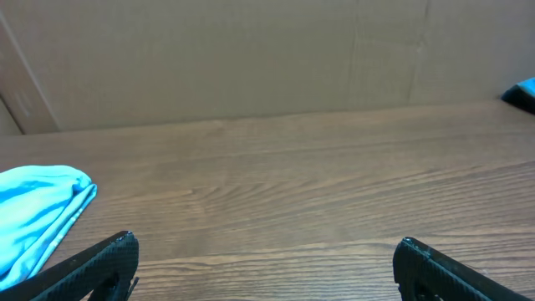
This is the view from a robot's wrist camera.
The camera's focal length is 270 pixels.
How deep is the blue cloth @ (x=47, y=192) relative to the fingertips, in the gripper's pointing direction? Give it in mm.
221 mm.

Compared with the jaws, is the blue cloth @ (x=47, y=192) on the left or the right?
Left.

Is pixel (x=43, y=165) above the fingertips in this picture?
Yes.

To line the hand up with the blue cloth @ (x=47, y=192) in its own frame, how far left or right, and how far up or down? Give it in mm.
Left by 290 mm, then down by 131 mm.

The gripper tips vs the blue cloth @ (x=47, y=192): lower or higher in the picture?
Lower.

